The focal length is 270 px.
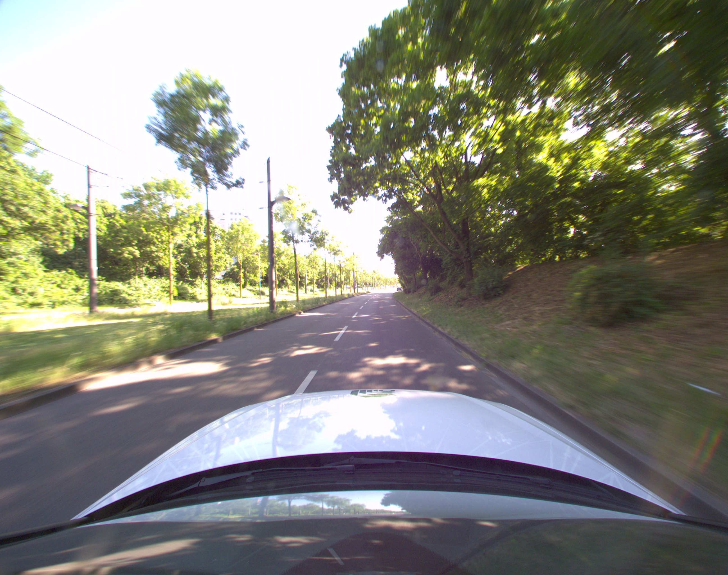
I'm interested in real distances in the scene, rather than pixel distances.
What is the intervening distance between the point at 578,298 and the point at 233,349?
779 centimetres

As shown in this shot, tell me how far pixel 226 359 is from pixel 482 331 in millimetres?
6182

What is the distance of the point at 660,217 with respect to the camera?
25.1 feet

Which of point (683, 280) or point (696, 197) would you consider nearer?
point (683, 280)

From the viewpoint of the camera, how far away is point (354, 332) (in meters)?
9.48

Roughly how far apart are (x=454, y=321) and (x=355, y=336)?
3347mm

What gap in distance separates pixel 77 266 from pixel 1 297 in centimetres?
1014

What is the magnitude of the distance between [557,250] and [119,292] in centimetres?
3483

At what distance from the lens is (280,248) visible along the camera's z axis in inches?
1505

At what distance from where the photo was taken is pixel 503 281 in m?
12.4

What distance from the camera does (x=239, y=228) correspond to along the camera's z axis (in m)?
28.7

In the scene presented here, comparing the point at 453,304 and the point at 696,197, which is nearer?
the point at 696,197

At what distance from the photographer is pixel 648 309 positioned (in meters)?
4.63

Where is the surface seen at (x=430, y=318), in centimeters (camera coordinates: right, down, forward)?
(254, 133, 1123)

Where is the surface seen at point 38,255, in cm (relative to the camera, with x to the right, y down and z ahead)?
(-3063, -276, 2521)

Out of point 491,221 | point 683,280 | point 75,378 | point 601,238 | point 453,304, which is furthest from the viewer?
point 491,221

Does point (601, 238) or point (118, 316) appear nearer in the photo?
point (601, 238)

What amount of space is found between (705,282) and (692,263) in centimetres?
96

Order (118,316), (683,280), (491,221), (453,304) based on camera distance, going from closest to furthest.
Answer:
(683,280)
(453,304)
(118,316)
(491,221)

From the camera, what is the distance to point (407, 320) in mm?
12515

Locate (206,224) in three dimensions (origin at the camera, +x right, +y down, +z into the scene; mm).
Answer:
(-5634, -2108, 9437)

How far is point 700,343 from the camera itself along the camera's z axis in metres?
3.46

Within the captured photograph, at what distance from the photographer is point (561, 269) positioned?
9.30 meters
